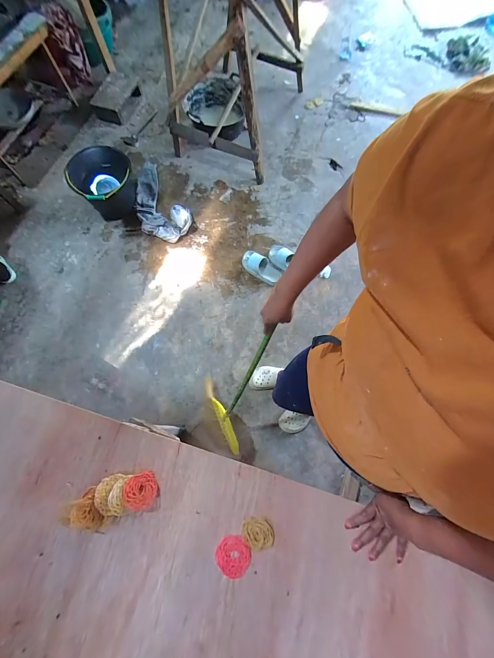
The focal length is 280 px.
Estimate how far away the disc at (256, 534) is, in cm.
54.6
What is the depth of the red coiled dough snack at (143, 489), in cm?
55.1
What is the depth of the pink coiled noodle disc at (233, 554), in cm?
53.3
